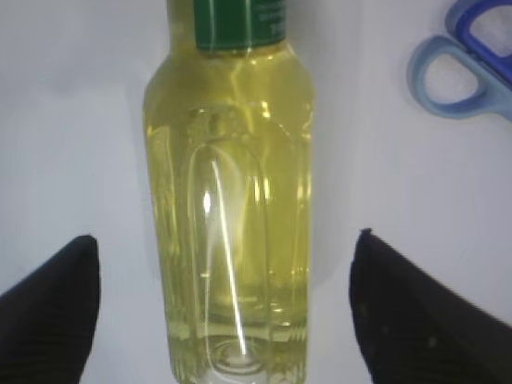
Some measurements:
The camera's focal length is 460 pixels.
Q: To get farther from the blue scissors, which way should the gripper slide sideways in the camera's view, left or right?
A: left
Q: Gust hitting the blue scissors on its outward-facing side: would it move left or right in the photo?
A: left
